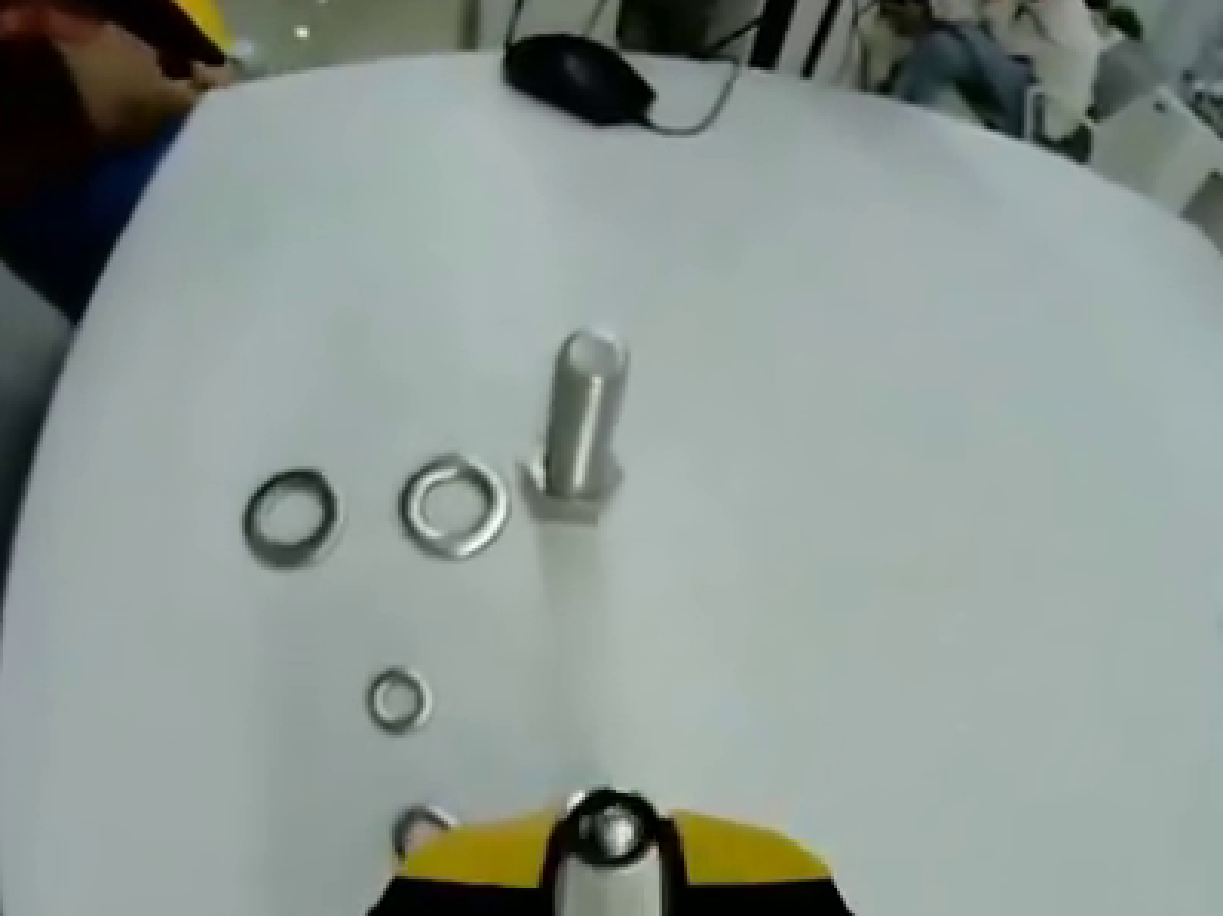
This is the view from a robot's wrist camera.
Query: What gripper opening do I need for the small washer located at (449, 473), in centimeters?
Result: 3.5 centimeters
